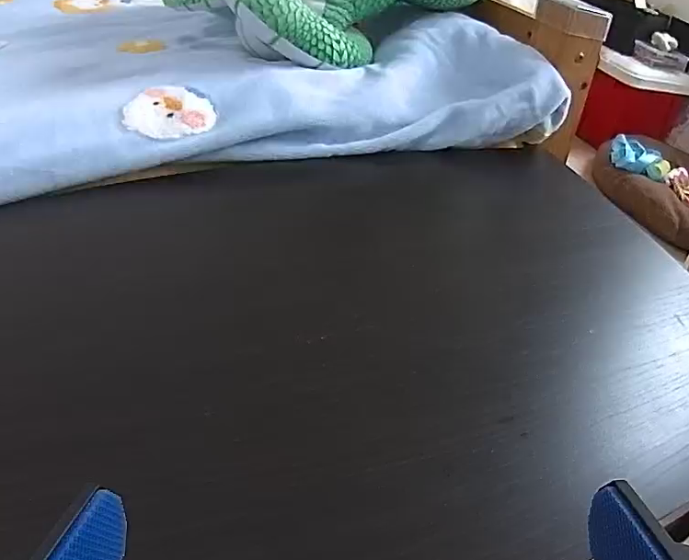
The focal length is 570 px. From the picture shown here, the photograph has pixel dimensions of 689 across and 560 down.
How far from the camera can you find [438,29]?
2.021ft

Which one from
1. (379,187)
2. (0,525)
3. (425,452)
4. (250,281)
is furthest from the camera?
(379,187)

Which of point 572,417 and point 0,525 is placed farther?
point 572,417

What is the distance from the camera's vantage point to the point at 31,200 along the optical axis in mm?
416

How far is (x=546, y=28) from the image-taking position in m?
0.55

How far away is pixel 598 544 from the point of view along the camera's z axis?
9.9cm

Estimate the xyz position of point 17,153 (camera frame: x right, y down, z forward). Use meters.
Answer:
(-0.273, -0.112, 0.411)

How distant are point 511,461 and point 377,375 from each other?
8.5 cm

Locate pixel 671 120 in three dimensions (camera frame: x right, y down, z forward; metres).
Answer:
(1.039, -0.540, 1.558)

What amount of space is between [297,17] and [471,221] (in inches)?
10.46

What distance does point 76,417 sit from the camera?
0.854ft

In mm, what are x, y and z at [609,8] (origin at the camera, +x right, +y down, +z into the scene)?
(794, -851, 1457)

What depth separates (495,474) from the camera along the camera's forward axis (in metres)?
0.26

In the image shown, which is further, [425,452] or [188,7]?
[188,7]

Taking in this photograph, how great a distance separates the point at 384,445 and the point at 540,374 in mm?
110

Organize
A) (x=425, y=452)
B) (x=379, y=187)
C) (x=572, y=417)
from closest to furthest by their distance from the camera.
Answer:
(x=425, y=452)
(x=572, y=417)
(x=379, y=187)

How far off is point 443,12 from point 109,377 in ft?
2.00

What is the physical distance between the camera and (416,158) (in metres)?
0.52

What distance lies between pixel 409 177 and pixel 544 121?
0.18 metres

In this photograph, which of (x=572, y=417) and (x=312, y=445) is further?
(x=572, y=417)

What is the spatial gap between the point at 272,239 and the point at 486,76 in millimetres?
320

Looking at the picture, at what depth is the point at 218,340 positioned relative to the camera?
0.31m

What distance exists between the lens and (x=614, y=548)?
0.09 m
